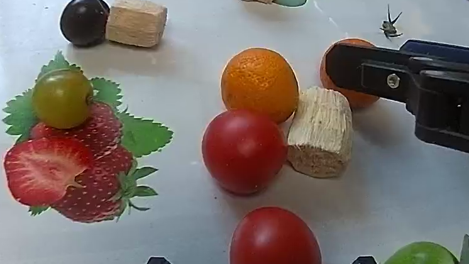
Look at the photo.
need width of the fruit 28 millimeters
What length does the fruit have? 40 millimeters
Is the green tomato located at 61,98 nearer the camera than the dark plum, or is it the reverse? The green tomato
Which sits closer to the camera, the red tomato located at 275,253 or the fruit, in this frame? The red tomato
